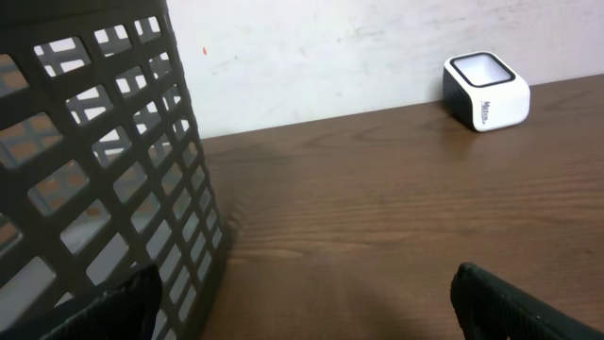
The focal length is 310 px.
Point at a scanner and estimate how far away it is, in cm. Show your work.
Position in the image: (486, 92)
Opposite edges: (443, 92), (529, 92)
Span in pixels = 529 - 443 = 86 px
Real span ≈ 12.2 cm
Distance = focal length * real span / span in pixels = 310 * 12.2 / 86 = 44.0 cm
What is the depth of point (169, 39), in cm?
22.3
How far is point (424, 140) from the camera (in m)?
0.467
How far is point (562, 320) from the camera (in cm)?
6.1
